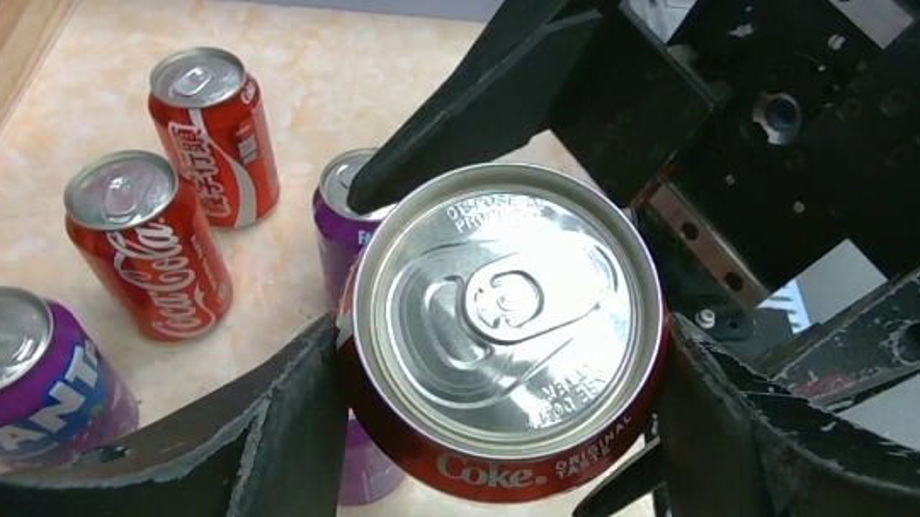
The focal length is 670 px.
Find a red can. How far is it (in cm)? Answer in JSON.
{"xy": [206, 104], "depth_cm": 38.1}
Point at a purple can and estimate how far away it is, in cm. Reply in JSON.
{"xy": [39, 398], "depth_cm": 28.4}
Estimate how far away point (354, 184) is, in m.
0.17
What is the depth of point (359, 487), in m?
0.34
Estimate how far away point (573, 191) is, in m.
0.12
